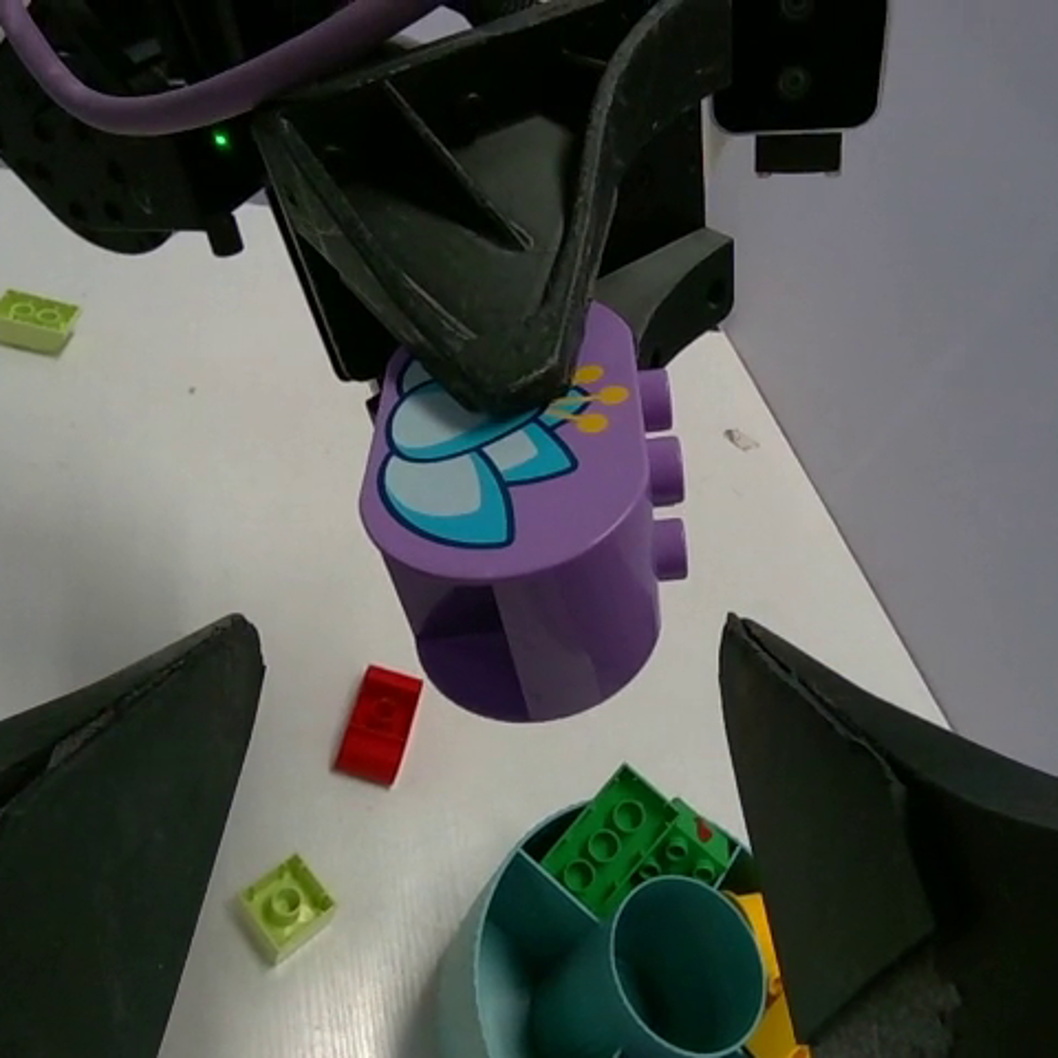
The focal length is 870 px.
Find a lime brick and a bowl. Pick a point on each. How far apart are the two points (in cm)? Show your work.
Lime brick: at (31, 318), depth ≈ 56.0 cm
Bowl: at (545, 918), depth ≈ 35.7 cm
Offset in the image plane ≈ 44.9 cm
Depth offset = 56.0 - 35.7 = 20.3 cm
Total distance = √(offset in the image plane² + depth offset²) = √(44.9² + 20.3²) = 49.3 cm
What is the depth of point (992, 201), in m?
0.58
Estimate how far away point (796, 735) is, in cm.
10.9
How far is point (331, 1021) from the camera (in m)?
0.37
